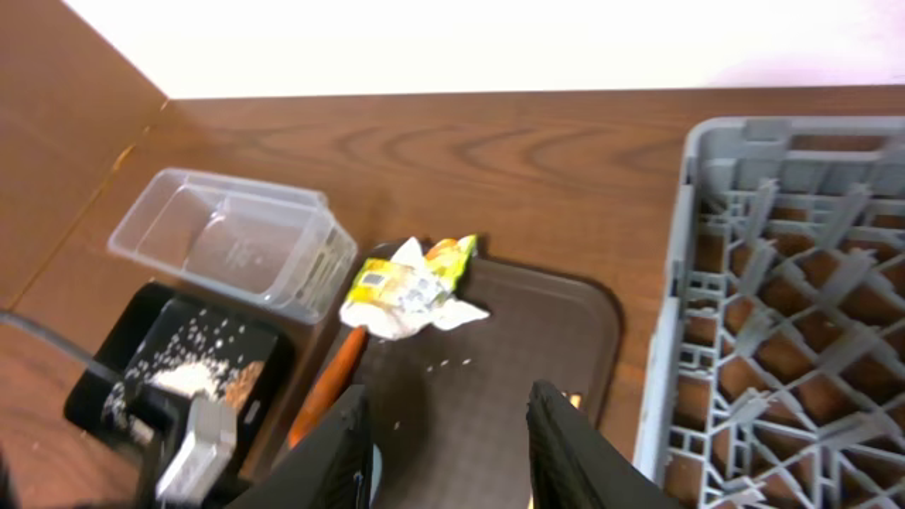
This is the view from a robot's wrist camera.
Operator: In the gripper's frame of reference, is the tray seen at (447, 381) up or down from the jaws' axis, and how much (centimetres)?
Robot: 22.6 cm down.
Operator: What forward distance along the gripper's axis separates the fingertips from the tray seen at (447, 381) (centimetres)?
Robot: 27.9 cm.
